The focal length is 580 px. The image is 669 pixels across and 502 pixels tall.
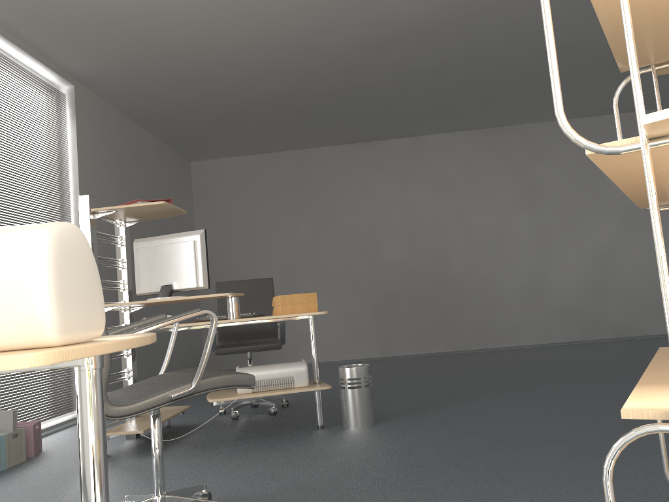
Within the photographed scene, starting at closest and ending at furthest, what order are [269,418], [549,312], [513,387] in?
[269,418] < [513,387] < [549,312]

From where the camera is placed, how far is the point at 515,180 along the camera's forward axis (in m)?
7.83

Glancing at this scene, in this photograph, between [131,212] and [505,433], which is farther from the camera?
[131,212]

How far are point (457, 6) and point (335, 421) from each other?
326 cm

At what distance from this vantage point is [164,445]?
11.7 feet

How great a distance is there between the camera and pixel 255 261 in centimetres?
807

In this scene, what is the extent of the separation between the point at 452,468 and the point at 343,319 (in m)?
5.34

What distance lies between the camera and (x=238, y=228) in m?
8.13

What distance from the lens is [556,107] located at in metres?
0.56

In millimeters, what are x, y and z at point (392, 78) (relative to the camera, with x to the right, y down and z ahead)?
(590, -1745, 5850)

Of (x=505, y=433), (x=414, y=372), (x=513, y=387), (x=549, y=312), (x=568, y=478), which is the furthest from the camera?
(x=549, y=312)

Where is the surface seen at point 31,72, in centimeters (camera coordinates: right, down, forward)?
(-251, -148, 480)

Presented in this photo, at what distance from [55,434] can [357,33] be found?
3927mm

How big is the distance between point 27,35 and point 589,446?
4649mm

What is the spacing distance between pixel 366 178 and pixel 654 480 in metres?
6.19

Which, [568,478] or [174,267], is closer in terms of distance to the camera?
[568,478]

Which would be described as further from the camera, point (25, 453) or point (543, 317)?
point (543, 317)

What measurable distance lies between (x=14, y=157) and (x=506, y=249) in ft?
19.2

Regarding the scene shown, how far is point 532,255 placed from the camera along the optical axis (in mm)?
7724

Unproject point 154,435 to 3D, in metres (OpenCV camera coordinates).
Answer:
(-0.66, 0.68, 2.13)

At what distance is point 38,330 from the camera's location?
0.67 meters

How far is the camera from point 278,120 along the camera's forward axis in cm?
683

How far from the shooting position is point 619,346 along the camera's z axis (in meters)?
6.76
